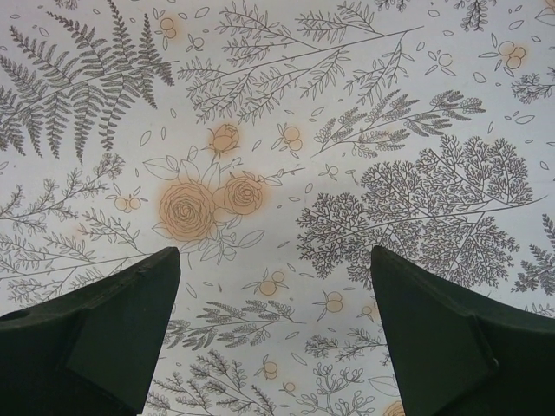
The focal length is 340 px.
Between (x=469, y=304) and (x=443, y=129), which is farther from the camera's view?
(x=443, y=129)

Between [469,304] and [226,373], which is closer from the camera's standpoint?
[469,304]

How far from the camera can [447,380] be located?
8.3 centimetres

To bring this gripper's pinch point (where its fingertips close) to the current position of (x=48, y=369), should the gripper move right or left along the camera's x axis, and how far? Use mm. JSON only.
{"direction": "left", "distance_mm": 43}

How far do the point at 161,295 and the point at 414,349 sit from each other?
0.088m

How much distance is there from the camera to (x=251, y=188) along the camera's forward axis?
0.757ft

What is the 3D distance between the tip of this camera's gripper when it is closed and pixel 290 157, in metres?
0.095

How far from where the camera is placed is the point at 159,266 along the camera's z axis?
12.3 cm

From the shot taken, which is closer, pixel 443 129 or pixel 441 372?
pixel 441 372

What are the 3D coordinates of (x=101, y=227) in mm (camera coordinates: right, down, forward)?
(-127, 11, 243)

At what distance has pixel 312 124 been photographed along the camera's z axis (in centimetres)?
22.2

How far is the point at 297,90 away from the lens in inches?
8.68

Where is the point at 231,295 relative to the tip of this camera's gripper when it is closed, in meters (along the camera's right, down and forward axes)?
(-0.032, 0.040, 0.092)

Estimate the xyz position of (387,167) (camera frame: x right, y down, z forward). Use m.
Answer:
(0.071, -0.029, 0.222)

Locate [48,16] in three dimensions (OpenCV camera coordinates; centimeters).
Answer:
(-15.5, -13.2, 22.7)

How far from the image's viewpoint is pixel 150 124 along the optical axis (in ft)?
0.758

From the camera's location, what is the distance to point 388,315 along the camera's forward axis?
0.126 m

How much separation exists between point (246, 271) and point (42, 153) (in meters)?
0.167

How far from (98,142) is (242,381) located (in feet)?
0.655

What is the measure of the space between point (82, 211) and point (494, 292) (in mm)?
291

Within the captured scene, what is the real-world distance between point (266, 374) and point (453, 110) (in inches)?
8.70

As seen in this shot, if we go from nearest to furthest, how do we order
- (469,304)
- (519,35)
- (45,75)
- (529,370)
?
(529,370) → (469,304) → (519,35) → (45,75)

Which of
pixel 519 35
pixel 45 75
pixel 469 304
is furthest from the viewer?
pixel 45 75

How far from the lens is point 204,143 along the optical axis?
0.753 feet

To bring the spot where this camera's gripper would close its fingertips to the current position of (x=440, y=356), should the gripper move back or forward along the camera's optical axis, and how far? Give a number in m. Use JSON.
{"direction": "back", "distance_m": 0.063}

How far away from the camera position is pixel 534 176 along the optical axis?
215mm

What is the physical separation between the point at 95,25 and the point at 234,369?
0.258 m
